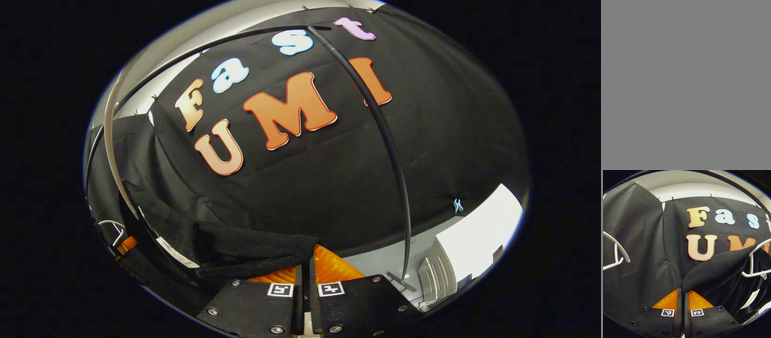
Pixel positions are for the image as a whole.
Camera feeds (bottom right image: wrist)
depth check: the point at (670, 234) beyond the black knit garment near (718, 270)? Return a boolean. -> True
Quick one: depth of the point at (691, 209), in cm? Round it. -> Around 78cm.
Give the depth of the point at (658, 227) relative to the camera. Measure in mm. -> Around 773mm.
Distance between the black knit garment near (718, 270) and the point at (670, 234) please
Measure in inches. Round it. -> Around 33in.
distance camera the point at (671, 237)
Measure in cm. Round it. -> Around 85cm.
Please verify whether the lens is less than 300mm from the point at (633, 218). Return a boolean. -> False
